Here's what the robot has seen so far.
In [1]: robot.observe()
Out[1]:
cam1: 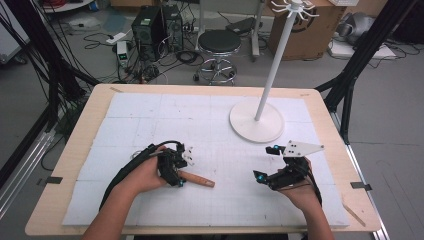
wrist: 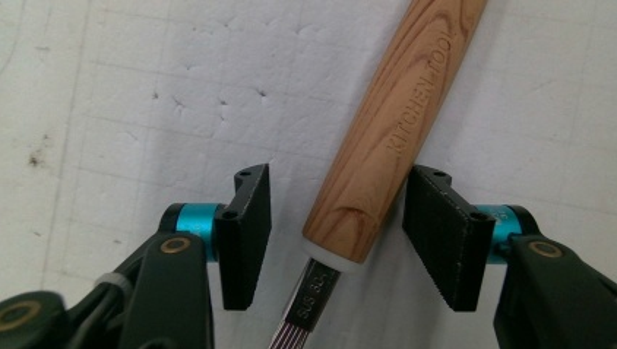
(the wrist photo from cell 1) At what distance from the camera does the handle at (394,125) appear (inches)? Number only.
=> 3.5
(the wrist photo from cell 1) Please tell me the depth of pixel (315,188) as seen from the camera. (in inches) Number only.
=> 4.4
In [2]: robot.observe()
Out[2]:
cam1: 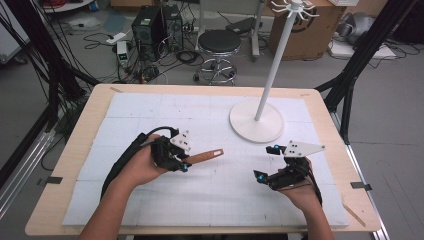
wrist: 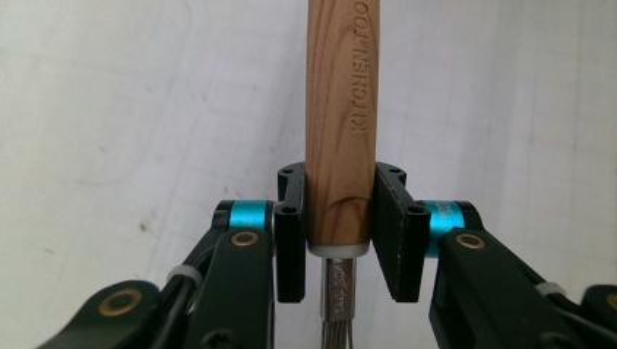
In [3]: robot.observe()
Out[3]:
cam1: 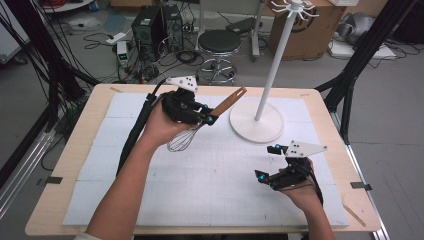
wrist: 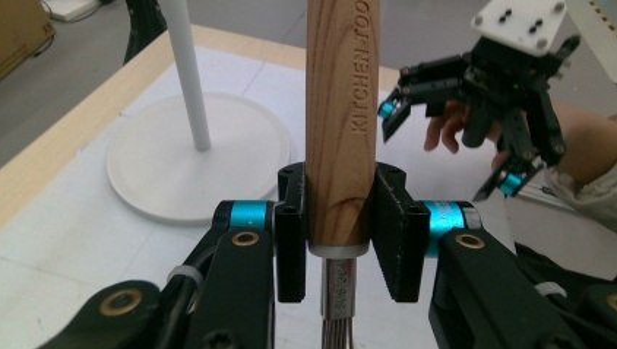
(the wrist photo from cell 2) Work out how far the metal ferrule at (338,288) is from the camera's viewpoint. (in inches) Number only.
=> 3.6
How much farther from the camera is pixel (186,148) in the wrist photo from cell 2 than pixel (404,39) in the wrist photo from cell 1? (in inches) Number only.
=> 4.0
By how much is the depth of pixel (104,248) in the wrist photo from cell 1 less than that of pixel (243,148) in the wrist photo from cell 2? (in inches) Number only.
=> 2.9
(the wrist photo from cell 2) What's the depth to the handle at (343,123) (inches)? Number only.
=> 3.2
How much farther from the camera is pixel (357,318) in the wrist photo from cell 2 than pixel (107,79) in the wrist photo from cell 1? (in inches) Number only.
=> 1.9
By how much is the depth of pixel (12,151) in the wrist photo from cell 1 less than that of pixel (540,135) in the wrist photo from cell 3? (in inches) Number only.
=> 5.4
